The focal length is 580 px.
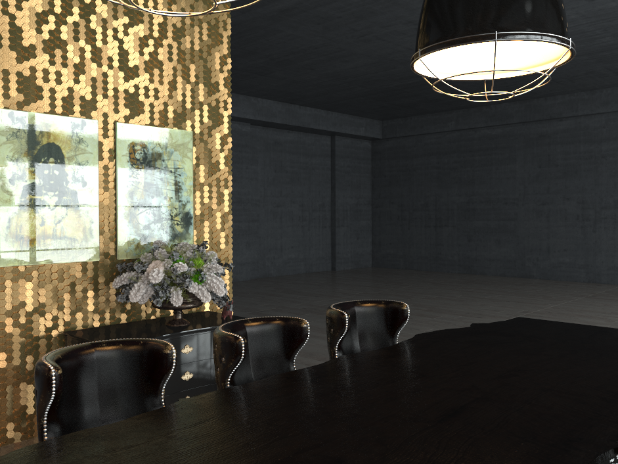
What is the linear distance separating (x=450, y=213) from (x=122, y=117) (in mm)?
12391

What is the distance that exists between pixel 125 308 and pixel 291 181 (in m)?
11.0

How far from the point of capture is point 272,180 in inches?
587

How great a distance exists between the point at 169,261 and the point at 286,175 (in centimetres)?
1119

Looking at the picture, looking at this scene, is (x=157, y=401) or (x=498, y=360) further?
(x=498, y=360)

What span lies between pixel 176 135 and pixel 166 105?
10.4 inches

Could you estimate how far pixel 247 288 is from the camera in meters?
12.7

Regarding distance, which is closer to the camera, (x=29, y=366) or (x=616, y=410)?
(x=616, y=410)

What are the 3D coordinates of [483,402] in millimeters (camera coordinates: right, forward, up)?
(601, 2023, -588)

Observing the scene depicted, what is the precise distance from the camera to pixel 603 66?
10.9 meters

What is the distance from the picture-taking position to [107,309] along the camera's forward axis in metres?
4.53

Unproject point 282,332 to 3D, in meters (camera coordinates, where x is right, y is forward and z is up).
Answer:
(-0.12, 2.70, -0.47)

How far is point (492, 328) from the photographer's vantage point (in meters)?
3.34

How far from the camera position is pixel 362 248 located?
683 inches

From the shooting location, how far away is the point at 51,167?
417cm

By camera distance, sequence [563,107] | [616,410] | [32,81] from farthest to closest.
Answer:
[563,107] > [32,81] > [616,410]

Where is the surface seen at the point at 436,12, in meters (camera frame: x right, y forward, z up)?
(0.47, 2.16, 0.81)

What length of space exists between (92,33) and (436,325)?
19.4ft

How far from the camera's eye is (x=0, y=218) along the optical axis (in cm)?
393

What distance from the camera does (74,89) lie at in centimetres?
431

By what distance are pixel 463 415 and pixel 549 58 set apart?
1471 mm

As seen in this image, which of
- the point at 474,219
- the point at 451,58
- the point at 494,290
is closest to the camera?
the point at 451,58
